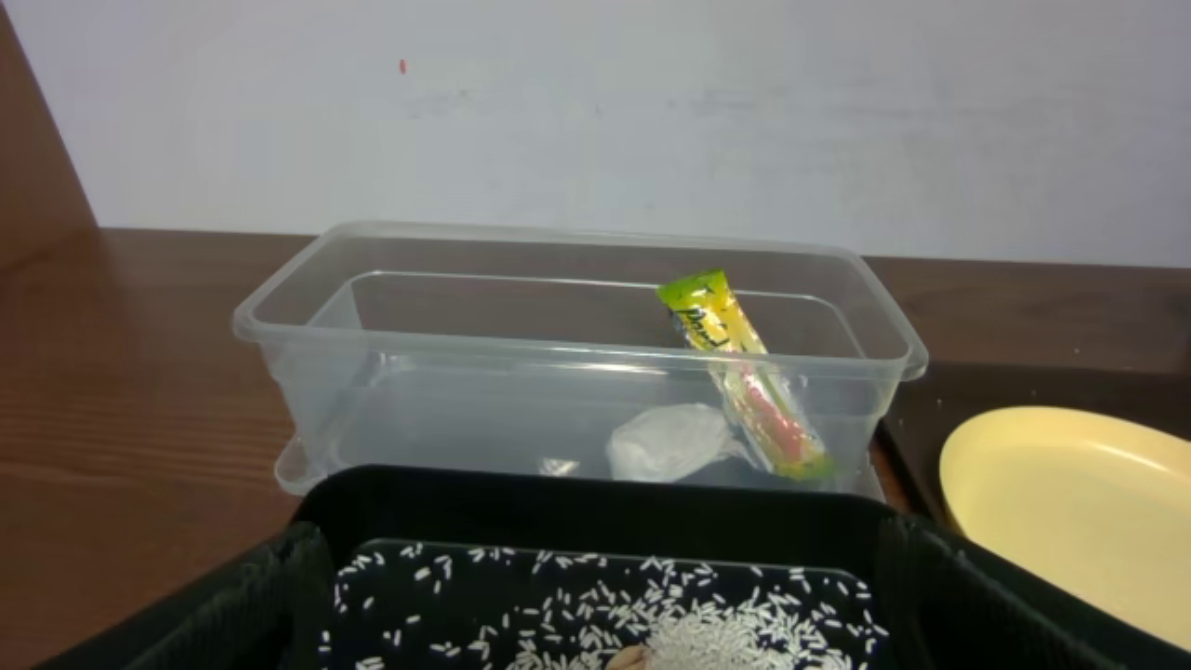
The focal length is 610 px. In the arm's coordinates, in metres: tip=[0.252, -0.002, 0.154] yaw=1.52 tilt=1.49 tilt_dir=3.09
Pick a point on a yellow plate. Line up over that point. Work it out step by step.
Yellow plate: at (1065, 477)
Where the gripper would land: below the picture
Gap right in the picture ≈ 0.269 m
Gap up in the picture ≈ 0.184 m
Picture right, in the arm's axes = (cos(yaw), sin(yaw)) = (cos(1.52), sin(1.52)) = (0.051, 0.999)
Picture up, in the arm's axes = (-sin(yaw), cos(yaw)) = (-0.999, 0.051)
Move = gap right × picture right + gap up × picture up = 0.269 × (0.051, 0.999) + 0.184 × (-0.999, 0.051) = (-0.170, 0.278) m
Target = tip + move = (0.252, -0.002) + (-0.170, 0.278) = (0.082, 0.276) m
Distance to move = √((-0.170)² + 0.278²) = 0.326 m
Lined up before moving (within 0.02 m)? 0.326 ≥ 0.02, so no
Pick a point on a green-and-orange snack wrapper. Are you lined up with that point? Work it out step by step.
Green-and-orange snack wrapper: at (696, 296)
Where the gripper would land: below the picture
Gap right in the picture ≈ 0.058 m
Gap up in the picture ≈ 0.240 m
Picture right, in the arm's axes = (cos(yaw), sin(yaw)) = (cos(1.52), sin(1.52)) = (0.051, 0.999)
Picture up, in the arm's axes = (-sin(yaw), cos(yaw)) = (-0.999, 0.051)
Move = gap right × picture right + gap up × picture up = 0.058 × (0.051, 0.999) + 0.240 × (-0.999, 0.051) = (-0.237, 0.070) m
Target = tip + move = (0.252, -0.002) + (-0.237, 0.070) = (0.015, 0.068) m
Distance to move = √((-0.237)² + 0.070²) = 0.247 m
Lined up (within 0.02 m)? 0.247 ≥ 0.02, so no
